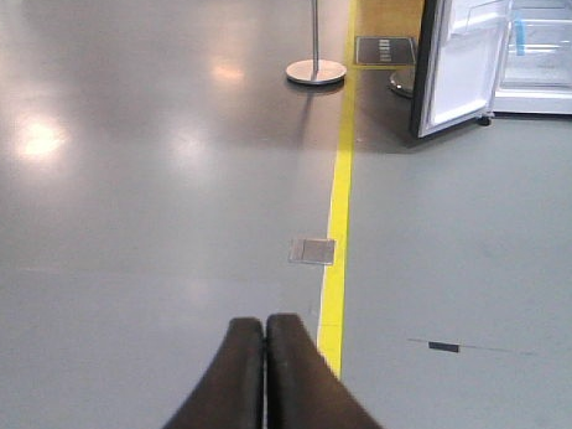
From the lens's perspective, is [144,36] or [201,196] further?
[144,36]

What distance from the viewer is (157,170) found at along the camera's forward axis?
2.057 meters

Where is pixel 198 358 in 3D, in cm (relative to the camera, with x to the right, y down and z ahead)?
(-18.8, 31.1, 132.2)

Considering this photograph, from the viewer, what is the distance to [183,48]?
317.6 centimetres

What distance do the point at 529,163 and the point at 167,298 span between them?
1275mm

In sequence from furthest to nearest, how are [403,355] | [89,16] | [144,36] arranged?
[89,16] > [144,36] > [403,355]

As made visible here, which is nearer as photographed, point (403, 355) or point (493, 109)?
point (403, 355)

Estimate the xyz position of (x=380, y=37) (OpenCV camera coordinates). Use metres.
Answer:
(0.501, -0.937, 3.265)

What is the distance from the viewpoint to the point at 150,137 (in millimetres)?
2283

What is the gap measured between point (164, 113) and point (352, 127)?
76.4 centimetres

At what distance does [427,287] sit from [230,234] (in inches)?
21.84

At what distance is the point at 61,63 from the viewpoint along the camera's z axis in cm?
302.6

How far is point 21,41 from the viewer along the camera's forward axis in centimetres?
335.8

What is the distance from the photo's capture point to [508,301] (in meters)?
1.476

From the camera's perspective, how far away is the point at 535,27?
2.234m

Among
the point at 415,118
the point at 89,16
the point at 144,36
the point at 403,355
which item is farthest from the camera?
the point at 89,16

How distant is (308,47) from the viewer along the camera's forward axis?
123.82 inches

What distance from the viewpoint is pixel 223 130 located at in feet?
7.586

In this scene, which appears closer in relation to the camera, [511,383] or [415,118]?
[511,383]

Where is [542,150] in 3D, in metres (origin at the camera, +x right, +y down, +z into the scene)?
(0.867, -0.216, 2.118)

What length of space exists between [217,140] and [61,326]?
102.6 cm

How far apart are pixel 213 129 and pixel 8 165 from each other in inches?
29.15

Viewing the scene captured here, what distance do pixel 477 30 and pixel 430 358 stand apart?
3.734ft
